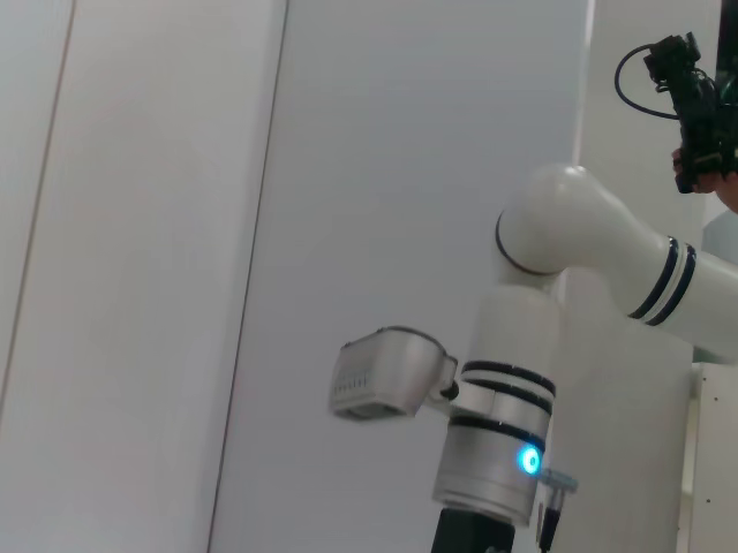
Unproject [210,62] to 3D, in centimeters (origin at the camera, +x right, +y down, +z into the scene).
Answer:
(-15.6, -22.6, 73.3)

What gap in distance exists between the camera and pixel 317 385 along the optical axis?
83.6 cm

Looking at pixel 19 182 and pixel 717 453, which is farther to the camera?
pixel 717 453

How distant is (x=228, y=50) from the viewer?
0.769 m

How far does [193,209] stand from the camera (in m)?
0.725

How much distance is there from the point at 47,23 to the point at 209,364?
0.405 m

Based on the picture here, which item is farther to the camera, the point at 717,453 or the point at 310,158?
the point at 717,453

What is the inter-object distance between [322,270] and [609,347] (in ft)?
3.163

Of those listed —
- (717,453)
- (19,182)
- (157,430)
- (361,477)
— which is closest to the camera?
(19,182)

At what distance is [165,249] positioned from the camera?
0.684m

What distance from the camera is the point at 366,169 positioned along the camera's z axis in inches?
33.47

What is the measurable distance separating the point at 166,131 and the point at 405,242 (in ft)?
0.988

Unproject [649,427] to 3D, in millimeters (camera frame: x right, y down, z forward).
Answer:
(629, 324, 1546)

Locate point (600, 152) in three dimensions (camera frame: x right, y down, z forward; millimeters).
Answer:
(575, -308, 1704)

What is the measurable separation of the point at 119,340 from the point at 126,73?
0.232 meters

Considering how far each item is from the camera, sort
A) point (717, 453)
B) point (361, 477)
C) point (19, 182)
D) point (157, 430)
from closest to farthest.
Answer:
1. point (19, 182)
2. point (157, 430)
3. point (361, 477)
4. point (717, 453)

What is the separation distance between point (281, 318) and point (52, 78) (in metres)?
0.409

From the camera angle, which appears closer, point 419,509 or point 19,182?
point 19,182

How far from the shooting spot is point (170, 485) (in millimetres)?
747

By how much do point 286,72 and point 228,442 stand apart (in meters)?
0.468

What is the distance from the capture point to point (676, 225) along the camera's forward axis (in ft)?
5.374

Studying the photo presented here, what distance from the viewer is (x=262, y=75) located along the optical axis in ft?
2.792

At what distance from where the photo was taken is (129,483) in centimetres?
67.3
